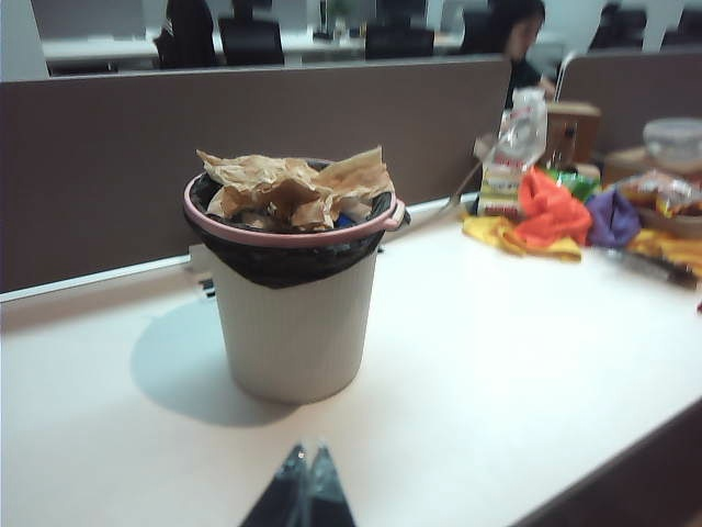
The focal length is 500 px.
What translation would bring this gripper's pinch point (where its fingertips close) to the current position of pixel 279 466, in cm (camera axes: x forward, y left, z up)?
(47.4, 8.3, -19.1)

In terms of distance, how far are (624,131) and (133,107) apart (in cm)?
124.3

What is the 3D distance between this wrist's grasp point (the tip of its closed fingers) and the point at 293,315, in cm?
47.9

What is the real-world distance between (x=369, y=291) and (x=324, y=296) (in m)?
0.085

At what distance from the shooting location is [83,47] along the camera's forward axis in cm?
335.6

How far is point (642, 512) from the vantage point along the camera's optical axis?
137.0cm

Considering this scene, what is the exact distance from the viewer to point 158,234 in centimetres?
89.4

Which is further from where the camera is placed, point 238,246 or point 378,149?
point 378,149

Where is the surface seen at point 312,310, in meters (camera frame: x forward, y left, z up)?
(0.569, 0.055, -0.052)

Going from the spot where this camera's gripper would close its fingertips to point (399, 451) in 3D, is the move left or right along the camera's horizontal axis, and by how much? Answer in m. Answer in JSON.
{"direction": "right", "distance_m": 0.056}

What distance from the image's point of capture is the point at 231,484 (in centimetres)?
54.7

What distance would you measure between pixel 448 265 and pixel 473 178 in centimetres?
37.1

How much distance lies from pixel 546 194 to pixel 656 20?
11.201 ft

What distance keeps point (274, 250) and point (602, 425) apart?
1.577 ft

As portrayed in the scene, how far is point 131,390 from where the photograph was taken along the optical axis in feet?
2.175

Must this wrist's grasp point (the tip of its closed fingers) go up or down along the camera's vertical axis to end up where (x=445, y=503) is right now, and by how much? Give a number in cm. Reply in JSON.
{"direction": "down", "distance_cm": 21.9}

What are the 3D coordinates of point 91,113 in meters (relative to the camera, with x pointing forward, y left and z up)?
(0.753, 0.404, 0.227)

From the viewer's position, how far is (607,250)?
1087 millimetres

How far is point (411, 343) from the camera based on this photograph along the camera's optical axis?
77.8 cm

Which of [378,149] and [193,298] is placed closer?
[378,149]

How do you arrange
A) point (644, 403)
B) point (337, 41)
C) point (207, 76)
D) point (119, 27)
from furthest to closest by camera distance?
point (337, 41) > point (119, 27) > point (207, 76) > point (644, 403)

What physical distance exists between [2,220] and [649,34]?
13.840 feet

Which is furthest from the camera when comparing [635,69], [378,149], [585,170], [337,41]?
[337,41]

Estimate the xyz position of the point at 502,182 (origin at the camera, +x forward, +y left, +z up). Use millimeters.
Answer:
(1132, -324, 186)

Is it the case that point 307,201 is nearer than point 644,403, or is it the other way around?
point 307,201

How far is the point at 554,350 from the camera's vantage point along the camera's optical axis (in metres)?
0.781

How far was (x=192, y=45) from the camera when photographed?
2.930 m
